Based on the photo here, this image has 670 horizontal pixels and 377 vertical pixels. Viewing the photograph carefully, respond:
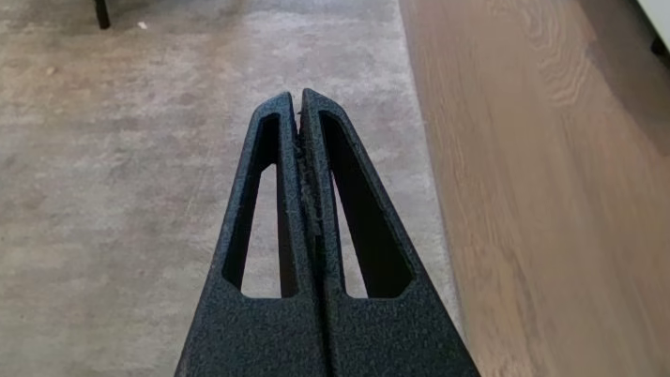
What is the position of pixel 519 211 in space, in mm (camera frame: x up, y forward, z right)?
(-40, 1170, 327)

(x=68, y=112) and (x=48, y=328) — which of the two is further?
(x=68, y=112)

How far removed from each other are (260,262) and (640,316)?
1.996 feet

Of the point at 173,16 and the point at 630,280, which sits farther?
the point at 173,16

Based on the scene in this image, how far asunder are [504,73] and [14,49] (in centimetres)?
116.9

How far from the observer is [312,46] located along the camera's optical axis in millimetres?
1422

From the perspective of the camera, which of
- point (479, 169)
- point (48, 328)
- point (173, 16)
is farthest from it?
point (173, 16)

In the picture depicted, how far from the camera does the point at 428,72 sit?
1.379 m

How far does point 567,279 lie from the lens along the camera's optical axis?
42.94 inches

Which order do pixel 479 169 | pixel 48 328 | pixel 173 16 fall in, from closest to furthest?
pixel 48 328, pixel 479 169, pixel 173 16

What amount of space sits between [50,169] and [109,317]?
374 mm

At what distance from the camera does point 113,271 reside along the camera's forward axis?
42.06 inches

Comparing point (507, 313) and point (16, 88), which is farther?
point (16, 88)

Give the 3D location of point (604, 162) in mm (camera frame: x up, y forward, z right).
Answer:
(51, 1236, 502)

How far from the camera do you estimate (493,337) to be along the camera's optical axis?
1027 millimetres

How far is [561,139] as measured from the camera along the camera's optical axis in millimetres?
1270

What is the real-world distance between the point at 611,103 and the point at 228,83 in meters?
0.801

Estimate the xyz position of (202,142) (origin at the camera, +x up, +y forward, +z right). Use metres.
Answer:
(0.095, 1.243, -0.278)

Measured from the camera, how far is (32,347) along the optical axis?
984 mm

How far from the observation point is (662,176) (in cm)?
122.0

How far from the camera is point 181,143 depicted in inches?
48.89

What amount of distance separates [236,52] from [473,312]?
2.545 feet

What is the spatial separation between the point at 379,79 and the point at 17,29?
936mm
